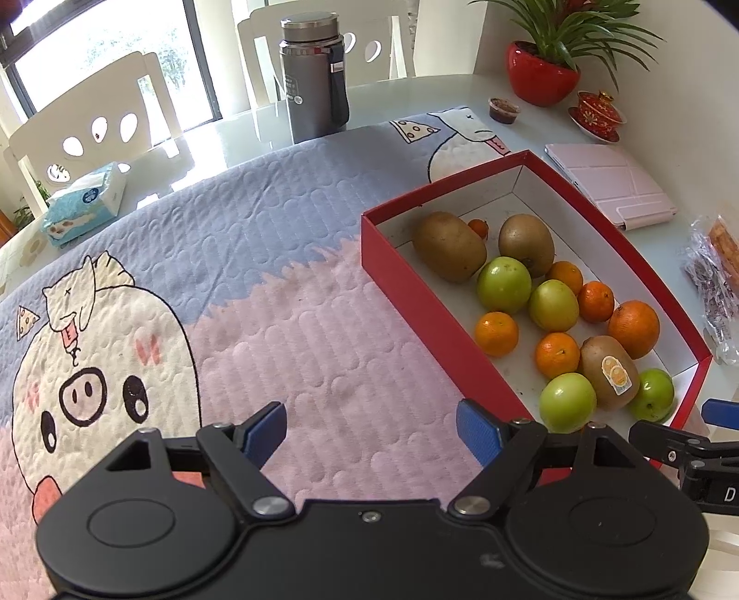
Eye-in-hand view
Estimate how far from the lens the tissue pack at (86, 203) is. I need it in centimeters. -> ~33.5 cm
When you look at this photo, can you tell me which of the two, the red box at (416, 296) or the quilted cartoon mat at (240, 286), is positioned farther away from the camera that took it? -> the quilted cartoon mat
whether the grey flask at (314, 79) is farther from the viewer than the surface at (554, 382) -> yep
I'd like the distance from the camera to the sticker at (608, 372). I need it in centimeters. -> ~22.7 cm
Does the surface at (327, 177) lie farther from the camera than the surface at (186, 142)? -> nope
